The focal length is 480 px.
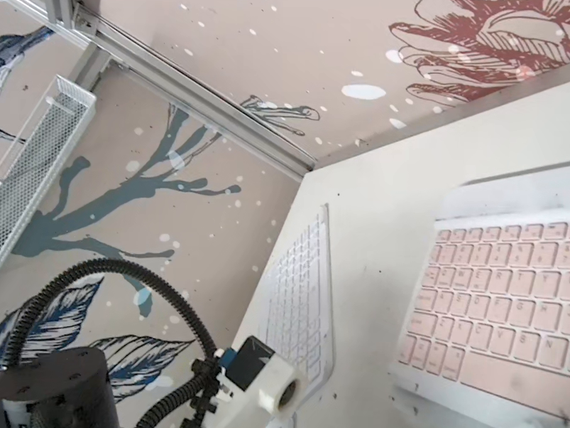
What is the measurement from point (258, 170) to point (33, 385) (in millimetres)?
567

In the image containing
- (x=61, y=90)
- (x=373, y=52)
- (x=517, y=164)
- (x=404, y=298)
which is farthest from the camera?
(x=61, y=90)

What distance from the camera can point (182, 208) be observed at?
77.8 centimetres

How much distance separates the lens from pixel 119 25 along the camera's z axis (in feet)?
2.352

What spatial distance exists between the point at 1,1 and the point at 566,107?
29.08 inches

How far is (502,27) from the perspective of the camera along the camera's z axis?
1.240ft

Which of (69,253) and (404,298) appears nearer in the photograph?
(404,298)

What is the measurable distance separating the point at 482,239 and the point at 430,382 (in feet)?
0.315

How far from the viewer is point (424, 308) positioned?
0.349 m

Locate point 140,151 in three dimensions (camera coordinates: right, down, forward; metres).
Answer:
(-0.220, -0.091, 0.761)

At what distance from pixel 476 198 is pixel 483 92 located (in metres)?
0.154

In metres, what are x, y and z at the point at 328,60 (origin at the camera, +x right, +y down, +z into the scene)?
(0.053, -0.168, 0.552)

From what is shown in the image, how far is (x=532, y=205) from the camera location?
29.2cm

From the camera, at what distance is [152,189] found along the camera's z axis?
0.764 meters

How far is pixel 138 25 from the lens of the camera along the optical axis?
68.8cm

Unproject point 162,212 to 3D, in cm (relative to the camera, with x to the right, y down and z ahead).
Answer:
(-18.6, -0.4, 76.8)

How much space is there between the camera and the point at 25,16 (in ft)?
2.331

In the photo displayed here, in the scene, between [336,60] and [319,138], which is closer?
[336,60]

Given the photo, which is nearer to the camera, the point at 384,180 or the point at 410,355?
the point at 410,355

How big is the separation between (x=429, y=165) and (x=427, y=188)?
2.7 centimetres

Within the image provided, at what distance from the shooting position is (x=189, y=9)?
59.5cm

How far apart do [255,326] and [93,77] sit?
16.09 inches

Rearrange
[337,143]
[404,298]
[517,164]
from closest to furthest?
[517,164], [404,298], [337,143]
